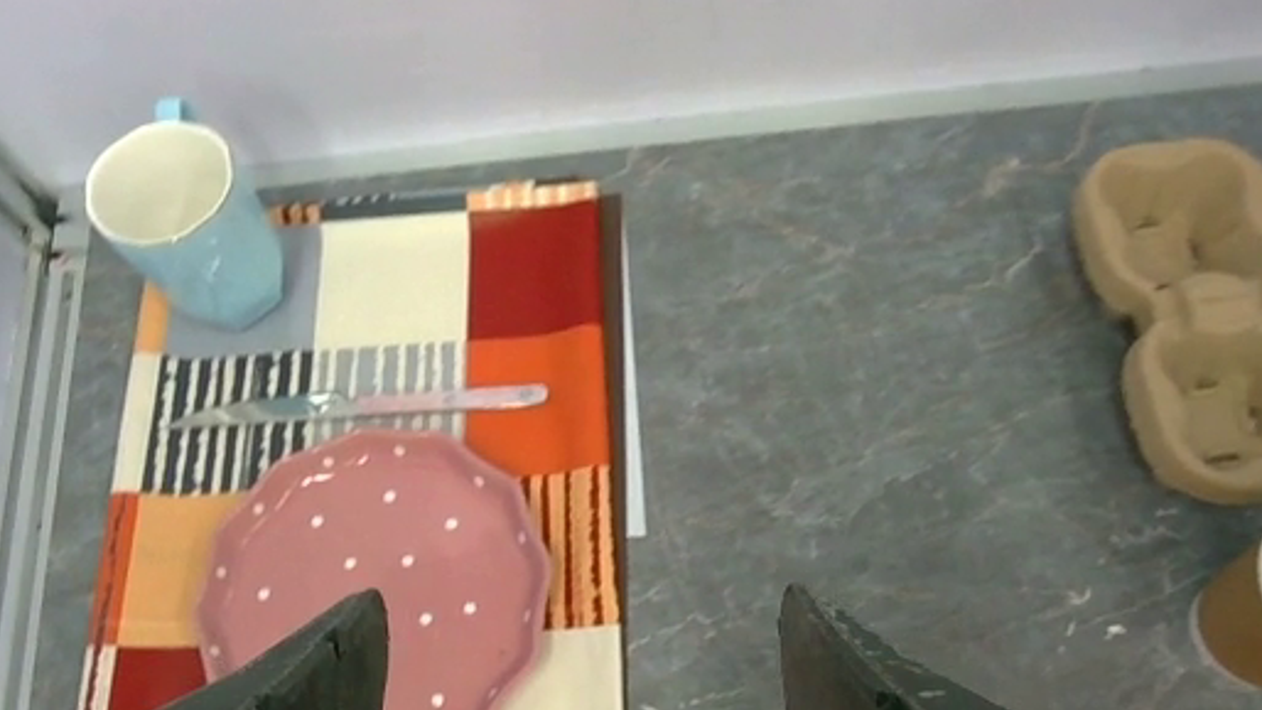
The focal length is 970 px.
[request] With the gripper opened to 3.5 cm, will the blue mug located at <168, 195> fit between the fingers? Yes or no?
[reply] No
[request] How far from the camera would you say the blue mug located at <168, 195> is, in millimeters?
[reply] 537 mm
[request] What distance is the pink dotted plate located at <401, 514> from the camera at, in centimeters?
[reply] 55.1 cm
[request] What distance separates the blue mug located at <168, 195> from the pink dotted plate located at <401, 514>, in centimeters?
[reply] 22.1 cm
